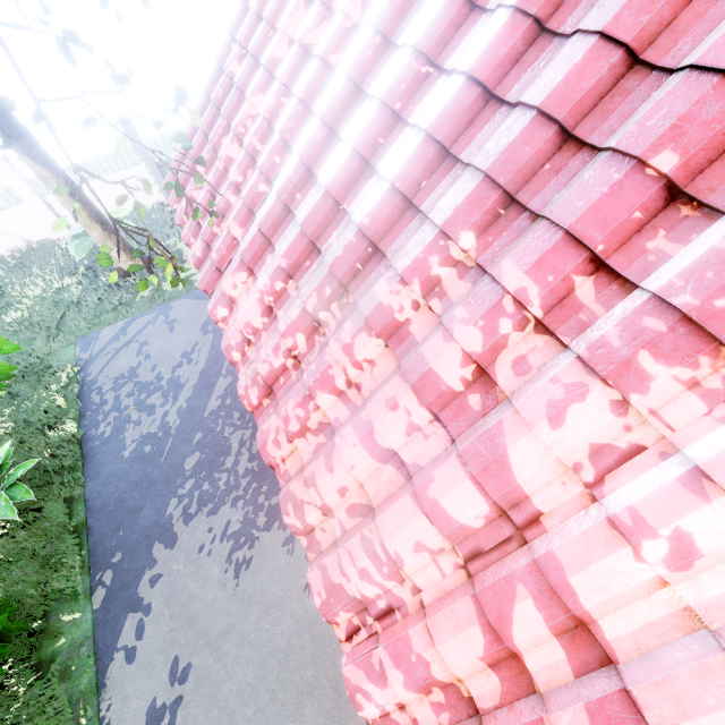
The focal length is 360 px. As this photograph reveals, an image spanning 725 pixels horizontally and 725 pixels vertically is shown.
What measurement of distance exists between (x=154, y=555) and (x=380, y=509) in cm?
564

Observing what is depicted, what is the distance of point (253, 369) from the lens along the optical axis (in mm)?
3730

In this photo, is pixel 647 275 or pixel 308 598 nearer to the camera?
pixel 647 275

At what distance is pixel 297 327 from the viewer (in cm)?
331

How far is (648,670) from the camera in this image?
4.96 feet

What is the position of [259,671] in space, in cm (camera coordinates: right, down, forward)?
(-147, 442, 519)

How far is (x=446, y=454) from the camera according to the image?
2.25 meters

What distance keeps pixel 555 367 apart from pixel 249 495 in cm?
606

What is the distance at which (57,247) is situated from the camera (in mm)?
10797

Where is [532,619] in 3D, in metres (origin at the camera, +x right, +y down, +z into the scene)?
(0.84, 1.27, 1.79)

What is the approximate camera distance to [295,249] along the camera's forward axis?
11.4ft

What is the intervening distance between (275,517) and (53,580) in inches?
143

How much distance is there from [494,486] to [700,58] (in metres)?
2.22

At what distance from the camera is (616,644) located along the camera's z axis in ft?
5.32

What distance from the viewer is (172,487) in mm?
6777

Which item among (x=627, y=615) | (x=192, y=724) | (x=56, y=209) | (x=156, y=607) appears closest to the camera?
(x=627, y=615)

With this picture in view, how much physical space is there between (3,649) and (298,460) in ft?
18.4

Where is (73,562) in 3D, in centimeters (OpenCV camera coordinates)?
(-490, 338, 613)

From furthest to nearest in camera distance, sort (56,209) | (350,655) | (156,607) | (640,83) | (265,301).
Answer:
(56,209)
(156,607)
(265,301)
(350,655)
(640,83)

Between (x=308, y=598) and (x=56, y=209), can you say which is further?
(x=56, y=209)

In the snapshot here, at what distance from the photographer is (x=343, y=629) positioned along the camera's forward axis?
2641 mm

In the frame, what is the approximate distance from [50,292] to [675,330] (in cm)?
1349

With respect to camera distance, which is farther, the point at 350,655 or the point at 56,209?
the point at 56,209
